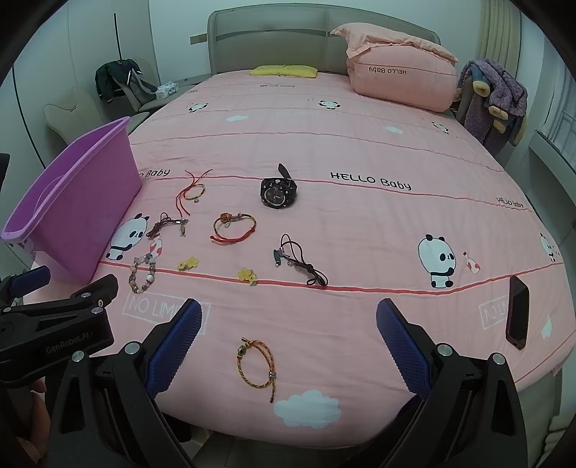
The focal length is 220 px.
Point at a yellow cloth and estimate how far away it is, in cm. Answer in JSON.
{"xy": [283, 70], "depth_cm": 119.2}
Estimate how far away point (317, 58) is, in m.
1.23
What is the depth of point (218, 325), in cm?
26.5
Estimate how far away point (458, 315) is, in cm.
26.6
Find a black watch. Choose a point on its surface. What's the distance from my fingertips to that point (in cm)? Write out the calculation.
Where the fingertips would meet: pixel (291, 306), depth ~ 12.9 cm
Black watch: pixel (277, 192), depth ~ 38.5 cm
Ahead = object depth - fingertip depth = 38.5 - 12.9 = 25.6 cm
Right of the fingertips ~ -2.4 cm
Down from the fingertips ~ -13.1 cm
Distance = sqrt(ahead**2 + right**2 + down**2) = sqrt(25.6**2 + (-2.4)**2 + (-13.1)**2) = 28.9 cm
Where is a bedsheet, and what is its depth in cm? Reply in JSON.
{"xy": [403, 208], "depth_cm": 40.8}
